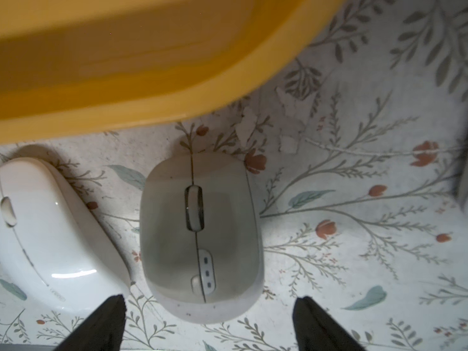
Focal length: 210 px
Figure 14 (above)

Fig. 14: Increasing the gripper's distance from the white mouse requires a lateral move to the right.
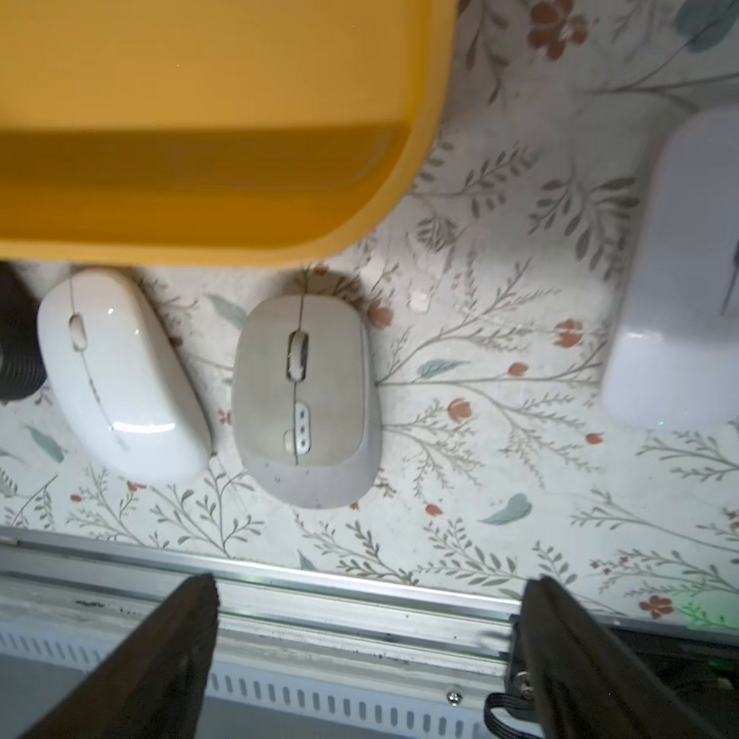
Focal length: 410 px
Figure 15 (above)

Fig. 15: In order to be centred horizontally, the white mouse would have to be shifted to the left.
